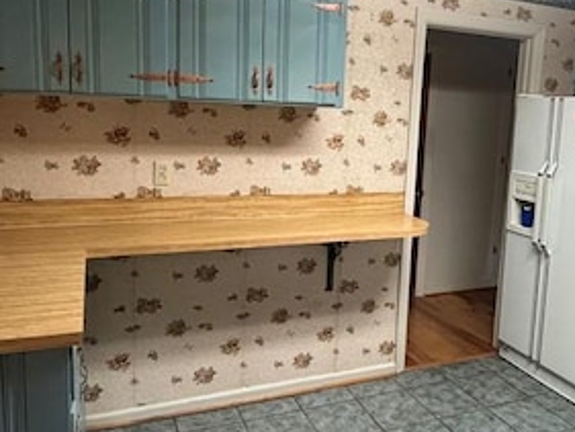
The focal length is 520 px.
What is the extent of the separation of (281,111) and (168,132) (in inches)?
21.9

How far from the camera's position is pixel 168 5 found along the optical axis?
6.85 feet

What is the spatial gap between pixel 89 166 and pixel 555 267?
252 centimetres

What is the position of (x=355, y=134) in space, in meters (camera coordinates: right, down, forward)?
(0.38, -0.45, 2.78)

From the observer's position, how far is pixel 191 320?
2.67 metres

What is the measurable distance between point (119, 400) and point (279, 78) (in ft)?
5.60

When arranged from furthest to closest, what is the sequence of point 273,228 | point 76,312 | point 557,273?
1. point 557,273
2. point 273,228
3. point 76,312

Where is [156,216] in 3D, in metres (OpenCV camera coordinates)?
(-0.59, -0.01, 2.44)

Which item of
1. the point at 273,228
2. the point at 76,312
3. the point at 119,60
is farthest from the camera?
the point at 273,228

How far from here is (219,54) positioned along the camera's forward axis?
2175 mm

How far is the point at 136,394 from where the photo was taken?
2648mm

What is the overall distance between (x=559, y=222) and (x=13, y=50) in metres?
2.77

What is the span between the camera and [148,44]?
6.85 ft

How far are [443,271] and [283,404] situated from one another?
2.26 meters

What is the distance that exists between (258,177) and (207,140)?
0.31m

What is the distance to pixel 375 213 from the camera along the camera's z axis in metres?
2.82

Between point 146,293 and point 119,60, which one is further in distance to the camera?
point 146,293

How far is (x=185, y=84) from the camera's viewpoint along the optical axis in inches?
84.8

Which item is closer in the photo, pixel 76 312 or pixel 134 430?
pixel 76 312

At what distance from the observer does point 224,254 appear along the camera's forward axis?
8.73 feet

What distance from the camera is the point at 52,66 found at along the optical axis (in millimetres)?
2000

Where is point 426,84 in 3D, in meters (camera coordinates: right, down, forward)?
(1.17, -1.09, 4.16)
